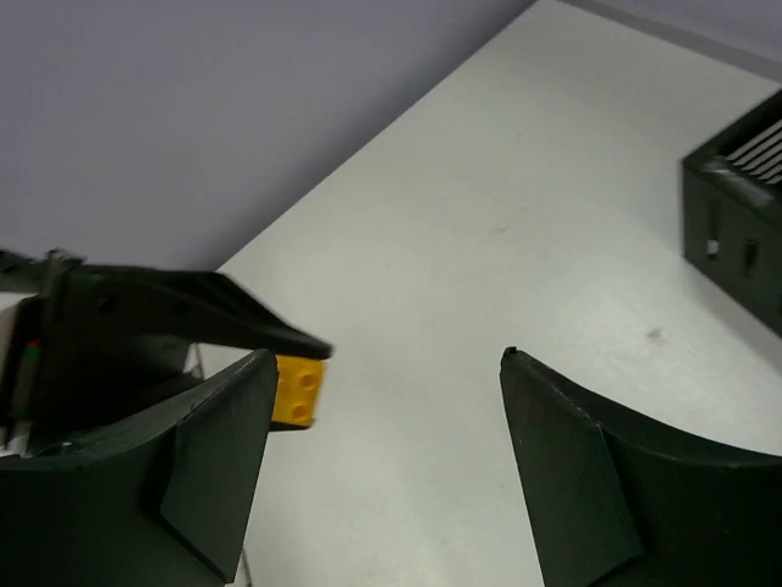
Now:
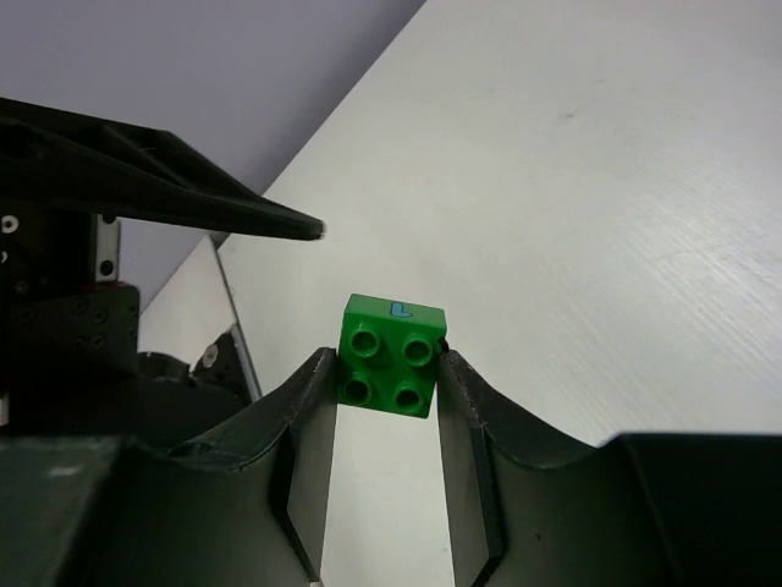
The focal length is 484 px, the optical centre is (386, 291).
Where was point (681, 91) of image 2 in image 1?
[579, 226]
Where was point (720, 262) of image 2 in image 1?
[594, 355]
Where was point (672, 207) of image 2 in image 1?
[566, 311]
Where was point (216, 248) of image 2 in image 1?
hidden
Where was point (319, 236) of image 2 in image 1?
moved
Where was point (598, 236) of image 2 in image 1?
[513, 326]
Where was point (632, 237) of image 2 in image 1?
[537, 330]
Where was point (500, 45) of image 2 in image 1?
[454, 165]
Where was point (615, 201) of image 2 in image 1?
[527, 301]
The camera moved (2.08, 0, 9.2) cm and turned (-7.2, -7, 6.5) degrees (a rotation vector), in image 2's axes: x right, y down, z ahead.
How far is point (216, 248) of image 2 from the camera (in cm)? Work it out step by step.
Same point in image 1: hidden, so can't triangulate
Depth by eye ~ 70.3 cm
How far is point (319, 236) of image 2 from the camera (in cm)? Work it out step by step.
Same point in image 1: it moved, so can't triangulate
Depth by eye ~ 15.4 cm
